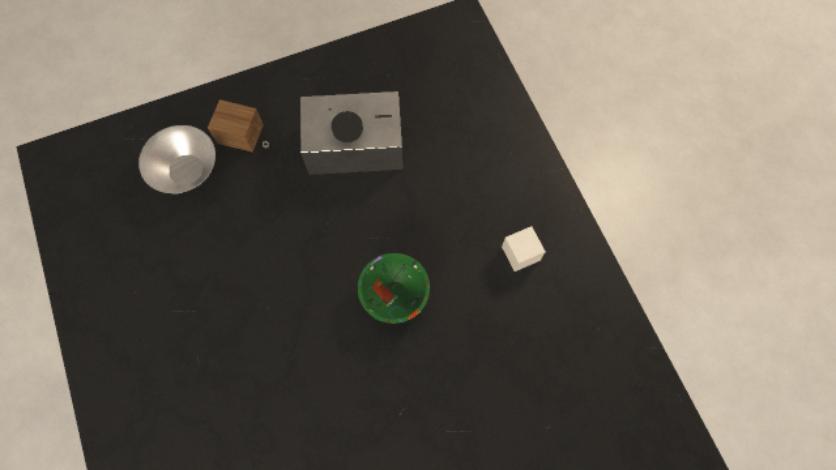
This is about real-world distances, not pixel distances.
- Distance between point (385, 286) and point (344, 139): 0.223 m
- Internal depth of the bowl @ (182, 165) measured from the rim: 0.039 m
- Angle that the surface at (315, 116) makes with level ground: 0 deg
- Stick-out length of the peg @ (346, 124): 0.011 m
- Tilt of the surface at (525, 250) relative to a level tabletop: 1 deg
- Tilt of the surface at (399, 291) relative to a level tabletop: 1 deg
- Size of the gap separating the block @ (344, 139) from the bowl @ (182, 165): 0.134 m
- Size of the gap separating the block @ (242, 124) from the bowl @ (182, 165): 0.007 m
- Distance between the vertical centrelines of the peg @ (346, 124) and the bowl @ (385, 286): 0.243 m
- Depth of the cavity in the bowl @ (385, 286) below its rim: 0.038 m
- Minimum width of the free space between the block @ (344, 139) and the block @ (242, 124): 0.072 m
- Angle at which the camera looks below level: 70 deg
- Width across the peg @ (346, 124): 0.046 m
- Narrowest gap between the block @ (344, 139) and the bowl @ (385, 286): 0.151 m
